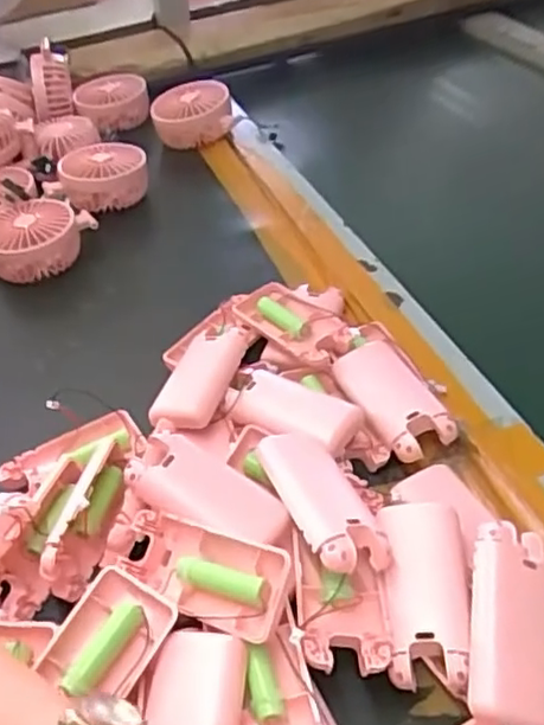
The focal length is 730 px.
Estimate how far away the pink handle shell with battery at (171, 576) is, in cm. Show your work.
Opposite edges: (108, 544), (288, 604)
Actual size ≈ 9.9 cm
Apparent size = √((288 - 108)² + (604 - 544)²) = 190 px
Distance from the camera = focal length × actual size / apparent size = 730 × 9.9 / 190 = 38.0 cm
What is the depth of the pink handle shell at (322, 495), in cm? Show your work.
Opposite edges: (269, 435), (351, 574)
Actual size ≈ 8.9 cm
Apparent size = √((351 - 269)² + (574 - 435)²) = 161 px
Distance from the camera = focal length × actual size / apparent size = 730 × 8.9 / 161 = 40.4 cm
